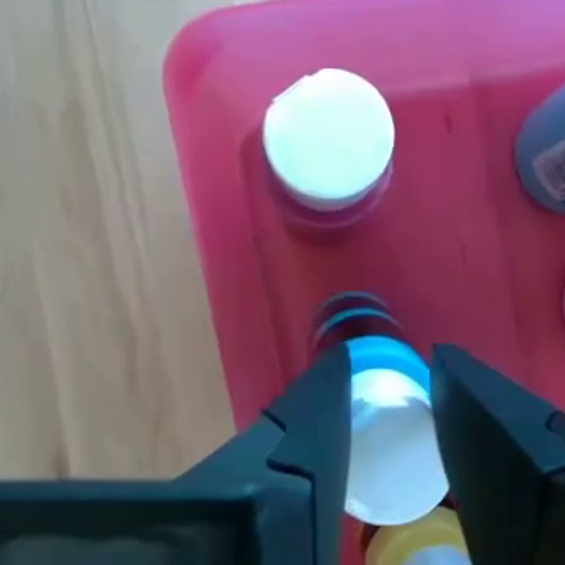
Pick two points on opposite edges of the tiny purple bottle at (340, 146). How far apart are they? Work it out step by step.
True size ≈ 2.6 cm
Edges: (268, 164), (394, 134)
Size in pixels = √((394 - 268)² + (164 - 134)²) = 130 px
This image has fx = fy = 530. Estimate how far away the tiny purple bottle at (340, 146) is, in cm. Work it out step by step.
Depth = focal length · true size / size in pixels = 530 · 2.6 / 130 = 10.6 cm
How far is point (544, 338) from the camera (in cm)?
21.2
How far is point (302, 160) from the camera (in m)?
0.11
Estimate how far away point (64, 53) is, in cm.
20.3
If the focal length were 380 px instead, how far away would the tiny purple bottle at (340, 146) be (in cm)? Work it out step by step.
Depth = focal length · true size / size in pixels = 380 · 2.6 / 130 = 7.6 cm
